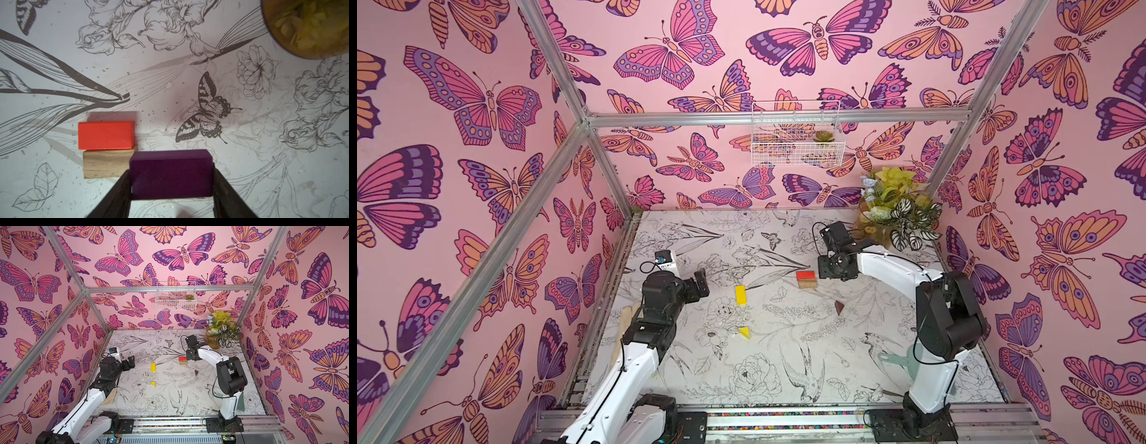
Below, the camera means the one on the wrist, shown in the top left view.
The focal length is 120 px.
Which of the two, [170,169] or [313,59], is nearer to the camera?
[170,169]

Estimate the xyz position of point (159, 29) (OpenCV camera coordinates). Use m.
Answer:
(-0.015, -0.092, 0.156)

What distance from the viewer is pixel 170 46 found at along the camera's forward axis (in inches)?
6.17

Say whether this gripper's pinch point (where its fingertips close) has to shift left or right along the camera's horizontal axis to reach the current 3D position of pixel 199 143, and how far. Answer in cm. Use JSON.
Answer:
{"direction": "right", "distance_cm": 3.6}

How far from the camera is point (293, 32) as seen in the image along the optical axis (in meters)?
0.148

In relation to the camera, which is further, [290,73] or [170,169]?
[290,73]

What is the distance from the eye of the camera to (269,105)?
0.162 m

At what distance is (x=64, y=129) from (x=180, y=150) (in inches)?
6.04

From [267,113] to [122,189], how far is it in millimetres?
184

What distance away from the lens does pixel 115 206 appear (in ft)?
0.221

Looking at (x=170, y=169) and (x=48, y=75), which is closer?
(x=170, y=169)

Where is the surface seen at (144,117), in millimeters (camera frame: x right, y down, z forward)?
(-34, 13, 156)

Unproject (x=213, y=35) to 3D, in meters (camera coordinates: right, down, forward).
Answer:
(0.055, -0.086, 0.158)

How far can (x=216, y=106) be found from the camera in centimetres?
15.9

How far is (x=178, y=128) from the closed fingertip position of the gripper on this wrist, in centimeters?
6.8

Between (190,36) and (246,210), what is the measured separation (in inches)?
6.44

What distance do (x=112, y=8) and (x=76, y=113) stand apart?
0.131 metres

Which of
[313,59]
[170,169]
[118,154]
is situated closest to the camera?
[170,169]

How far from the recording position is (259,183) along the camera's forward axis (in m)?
0.163

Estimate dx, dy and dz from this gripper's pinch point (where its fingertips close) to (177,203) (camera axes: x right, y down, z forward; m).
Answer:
(0.007, 0.067, 0.064)

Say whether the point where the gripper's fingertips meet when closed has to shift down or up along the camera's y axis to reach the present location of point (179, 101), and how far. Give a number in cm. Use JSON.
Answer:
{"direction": "up", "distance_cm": 5.7}

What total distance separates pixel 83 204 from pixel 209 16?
0.276m

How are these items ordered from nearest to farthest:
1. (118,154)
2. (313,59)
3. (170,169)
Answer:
(170,169)
(118,154)
(313,59)

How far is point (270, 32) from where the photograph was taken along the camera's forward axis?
16.0 cm

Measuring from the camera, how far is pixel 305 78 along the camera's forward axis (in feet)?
0.534

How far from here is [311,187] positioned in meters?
0.165

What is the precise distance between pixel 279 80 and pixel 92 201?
283 mm
